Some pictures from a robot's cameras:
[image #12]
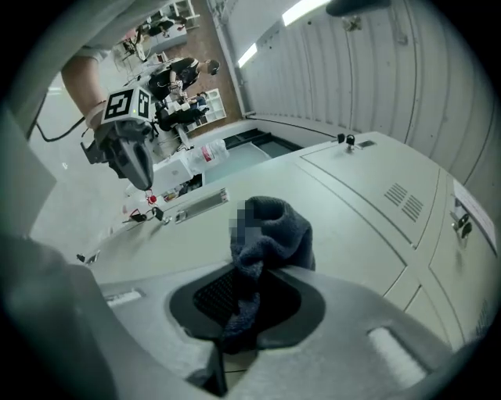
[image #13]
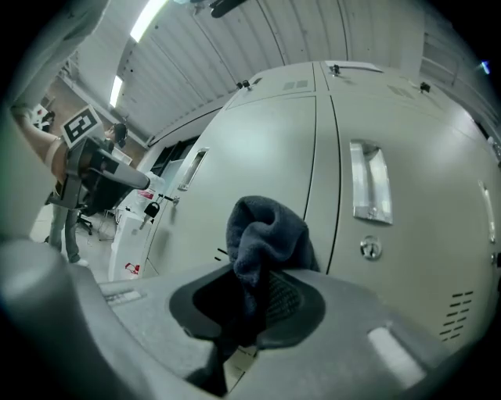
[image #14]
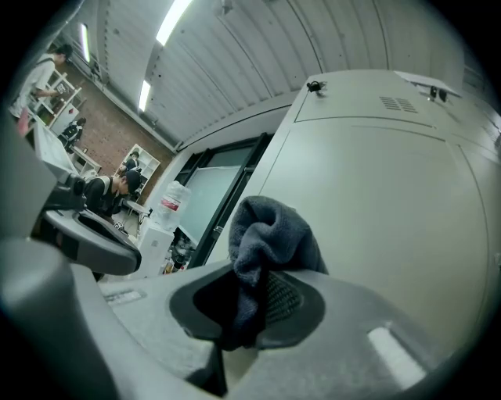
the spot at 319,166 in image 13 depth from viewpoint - 12.5 cm.
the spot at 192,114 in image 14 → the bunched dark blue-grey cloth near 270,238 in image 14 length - 331.4 cm.
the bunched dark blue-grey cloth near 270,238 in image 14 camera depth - 8.5 cm.
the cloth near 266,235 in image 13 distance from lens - 9.0 cm.
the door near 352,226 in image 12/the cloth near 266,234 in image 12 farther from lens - The door.
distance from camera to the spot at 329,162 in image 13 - 12.2 cm.
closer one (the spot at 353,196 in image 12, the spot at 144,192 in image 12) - The spot at 353,196 in image 12.
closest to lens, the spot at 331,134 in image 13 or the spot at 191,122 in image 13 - The spot at 331,134 in image 13.
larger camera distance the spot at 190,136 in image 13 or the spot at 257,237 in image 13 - The spot at 190,136 in image 13.
